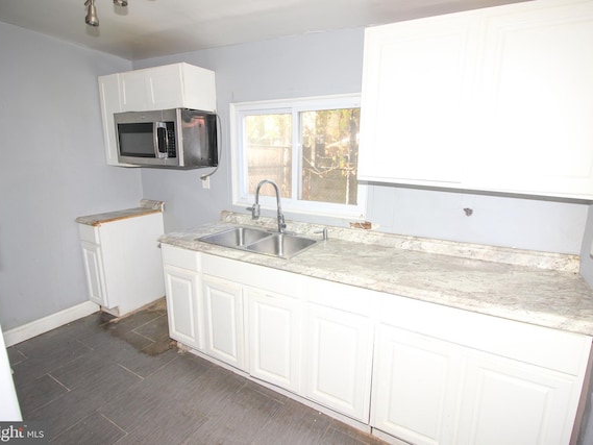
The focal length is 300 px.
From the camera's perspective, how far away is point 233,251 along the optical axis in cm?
185

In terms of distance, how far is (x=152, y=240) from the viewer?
117 inches

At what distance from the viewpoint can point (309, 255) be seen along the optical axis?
5.78 feet

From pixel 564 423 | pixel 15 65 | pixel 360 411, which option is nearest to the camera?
pixel 564 423

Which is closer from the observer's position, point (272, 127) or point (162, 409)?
point (162, 409)

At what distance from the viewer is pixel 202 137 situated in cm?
243

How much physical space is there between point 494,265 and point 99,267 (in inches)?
117

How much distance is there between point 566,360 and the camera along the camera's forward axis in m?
1.08

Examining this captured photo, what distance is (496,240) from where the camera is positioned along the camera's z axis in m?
1.67

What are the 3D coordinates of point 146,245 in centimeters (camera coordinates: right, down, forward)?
(-142, 22, 291)

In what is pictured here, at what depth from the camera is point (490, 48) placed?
1268 mm

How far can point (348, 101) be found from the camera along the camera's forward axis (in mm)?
2023

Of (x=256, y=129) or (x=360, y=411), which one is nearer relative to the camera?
(x=360, y=411)

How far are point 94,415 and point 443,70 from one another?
2.64 metres

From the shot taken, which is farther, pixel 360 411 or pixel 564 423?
pixel 360 411

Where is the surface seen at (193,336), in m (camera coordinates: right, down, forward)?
(-0.73, 0.81, 2.17)

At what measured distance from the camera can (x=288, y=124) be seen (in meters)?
2.35

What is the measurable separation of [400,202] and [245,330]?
128cm

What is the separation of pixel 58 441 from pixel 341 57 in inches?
107

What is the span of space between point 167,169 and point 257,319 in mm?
1879

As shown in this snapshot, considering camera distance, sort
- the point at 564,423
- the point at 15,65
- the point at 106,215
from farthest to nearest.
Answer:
the point at 106,215 > the point at 15,65 > the point at 564,423

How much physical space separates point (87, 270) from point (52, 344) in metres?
0.63

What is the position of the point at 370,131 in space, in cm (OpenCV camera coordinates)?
(41, -49, 161)
